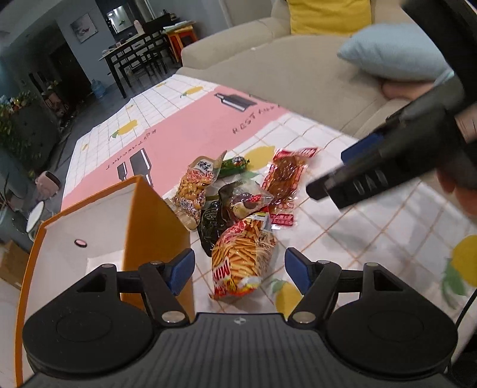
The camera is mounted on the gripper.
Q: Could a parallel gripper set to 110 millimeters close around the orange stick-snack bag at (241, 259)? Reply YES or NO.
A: YES
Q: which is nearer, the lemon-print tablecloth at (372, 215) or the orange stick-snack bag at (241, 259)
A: From the camera's viewpoint, the closer of the lemon-print tablecloth at (372, 215) and the orange stick-snack bag at (241, 259) is the orange stick-snack bag.
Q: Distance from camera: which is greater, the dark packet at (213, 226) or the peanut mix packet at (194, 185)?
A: Of the dark packet at (213, 226) and the peanut mix packet at (194, 185), the more distant from the viewpoint is the peanut mix packet.
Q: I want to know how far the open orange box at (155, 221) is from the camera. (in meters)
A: The camera is separated from the open orange box at (155, 221) by 0.212 meters.
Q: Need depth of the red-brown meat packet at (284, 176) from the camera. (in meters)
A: Looking through the camera, the red-brown meat packet at (284, 176) is about 0.290 meters away.
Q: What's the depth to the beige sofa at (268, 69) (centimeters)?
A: The estimated depth of the beige sofa at (268, 69) from the camera is 57.9 centimeters.
